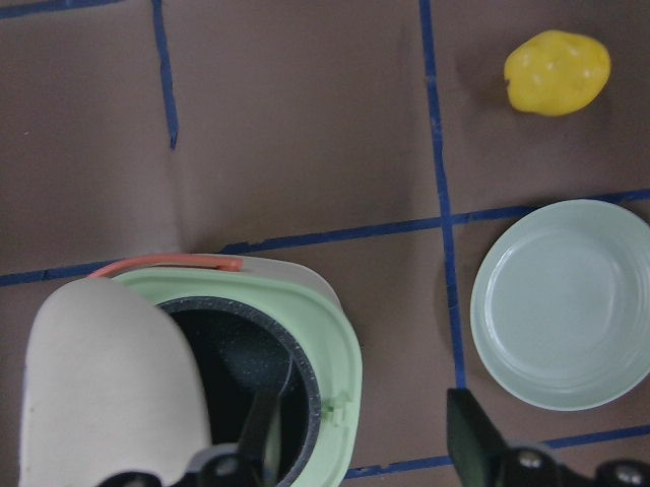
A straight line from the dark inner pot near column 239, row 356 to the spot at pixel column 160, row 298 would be nine centimetres long.
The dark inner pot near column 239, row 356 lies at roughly thirty-five centimetres from the camera.
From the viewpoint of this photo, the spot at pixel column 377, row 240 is forty-five centimetres away.
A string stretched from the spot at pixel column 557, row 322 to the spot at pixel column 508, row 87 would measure twenty-three centimetres.
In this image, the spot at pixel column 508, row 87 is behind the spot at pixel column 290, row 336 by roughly fourteen centimetres.
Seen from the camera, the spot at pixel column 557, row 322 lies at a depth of forty-six centimetres.
